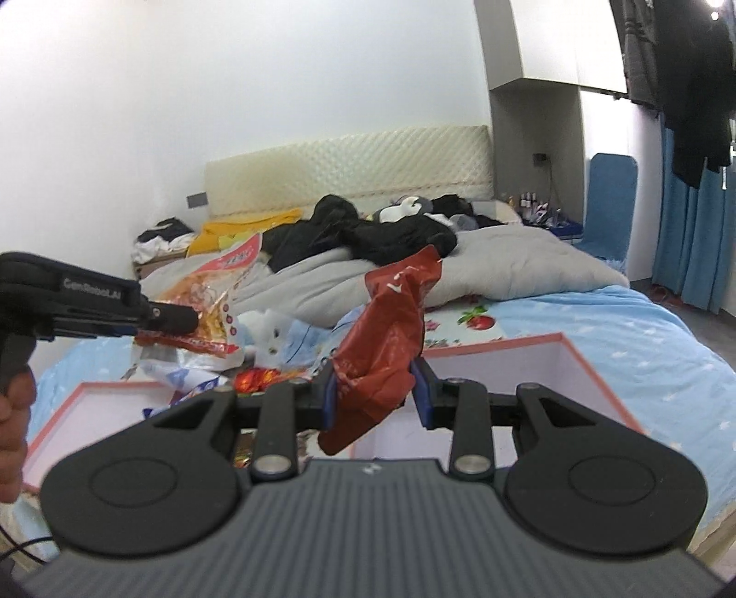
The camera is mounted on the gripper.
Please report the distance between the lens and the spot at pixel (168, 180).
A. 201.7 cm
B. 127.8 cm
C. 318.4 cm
A
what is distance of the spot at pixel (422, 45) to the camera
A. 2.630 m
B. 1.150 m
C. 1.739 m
C
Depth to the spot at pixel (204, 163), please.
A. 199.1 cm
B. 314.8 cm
A
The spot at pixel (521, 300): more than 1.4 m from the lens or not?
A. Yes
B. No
B
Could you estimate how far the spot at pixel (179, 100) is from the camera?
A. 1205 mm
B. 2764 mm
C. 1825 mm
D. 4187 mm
C
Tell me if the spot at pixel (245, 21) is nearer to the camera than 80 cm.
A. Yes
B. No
B
